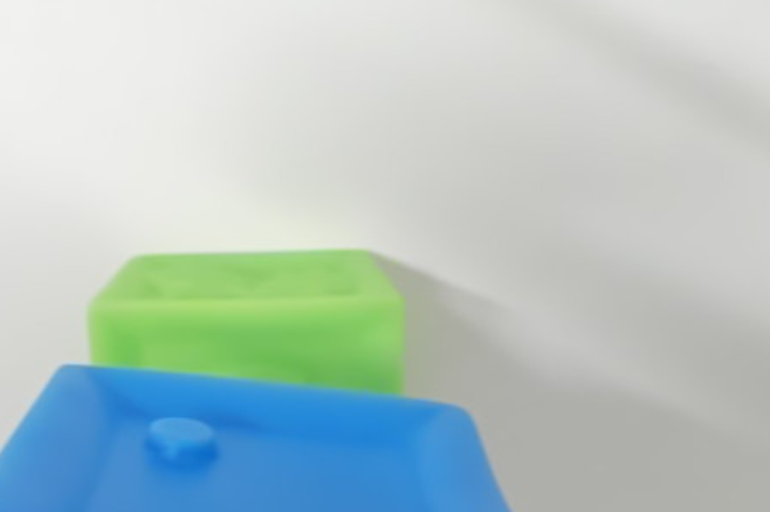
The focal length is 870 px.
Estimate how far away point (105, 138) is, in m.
0.182
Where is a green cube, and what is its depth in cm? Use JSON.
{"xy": [313, 318], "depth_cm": 13.7}
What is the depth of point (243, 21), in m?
0.176
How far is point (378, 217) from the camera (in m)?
0.187
